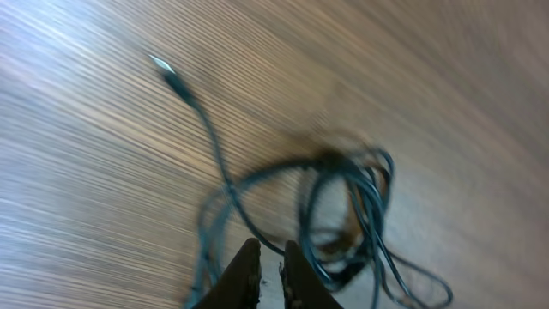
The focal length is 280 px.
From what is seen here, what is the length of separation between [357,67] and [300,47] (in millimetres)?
44

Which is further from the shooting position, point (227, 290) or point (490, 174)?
point (490, 174)

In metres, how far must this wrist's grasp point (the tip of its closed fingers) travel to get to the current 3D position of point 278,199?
0.099

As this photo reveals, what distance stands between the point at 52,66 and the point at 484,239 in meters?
0.363

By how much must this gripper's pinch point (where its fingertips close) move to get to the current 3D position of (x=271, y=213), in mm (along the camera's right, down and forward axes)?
(-2, 7, 99)

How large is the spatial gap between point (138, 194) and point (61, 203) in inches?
1.59

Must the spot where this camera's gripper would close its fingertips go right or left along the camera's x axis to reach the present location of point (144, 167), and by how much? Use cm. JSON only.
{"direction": "left", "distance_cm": 7.7}

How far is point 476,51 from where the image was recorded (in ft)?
0.730

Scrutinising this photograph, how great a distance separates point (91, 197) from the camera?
0.523 feet

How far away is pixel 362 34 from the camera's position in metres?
0.191

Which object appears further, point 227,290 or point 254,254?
point 254,254

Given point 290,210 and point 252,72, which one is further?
point 290,210

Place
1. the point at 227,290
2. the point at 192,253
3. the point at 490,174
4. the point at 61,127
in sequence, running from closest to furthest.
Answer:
1. the point at 227,290
2. the point at 61,127
3. the point at 192,253
4. the point at 490,174

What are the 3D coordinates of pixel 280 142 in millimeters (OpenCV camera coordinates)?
(3, -9, 187)

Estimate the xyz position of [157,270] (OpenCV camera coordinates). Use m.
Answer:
(-0.076, 0.074, 0.178)

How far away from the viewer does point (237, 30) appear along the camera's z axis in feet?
0.547

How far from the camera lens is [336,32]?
0.185m

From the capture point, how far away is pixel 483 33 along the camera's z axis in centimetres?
22.1

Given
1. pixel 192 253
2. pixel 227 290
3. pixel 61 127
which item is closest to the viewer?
pixel 227 290

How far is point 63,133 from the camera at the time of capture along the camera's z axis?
0.492ft

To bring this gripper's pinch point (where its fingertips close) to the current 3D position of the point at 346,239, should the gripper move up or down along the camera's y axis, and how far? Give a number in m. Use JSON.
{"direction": "down", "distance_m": 0.032}

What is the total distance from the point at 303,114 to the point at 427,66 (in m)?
0.108

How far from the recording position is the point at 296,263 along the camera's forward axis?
2.93 inches

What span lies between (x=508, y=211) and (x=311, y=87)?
241 millimetres

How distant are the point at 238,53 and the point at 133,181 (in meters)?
0.099

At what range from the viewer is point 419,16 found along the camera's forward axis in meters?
0.202

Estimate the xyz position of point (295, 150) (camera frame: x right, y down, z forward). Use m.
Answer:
(0.014, -0.003, 0.192)
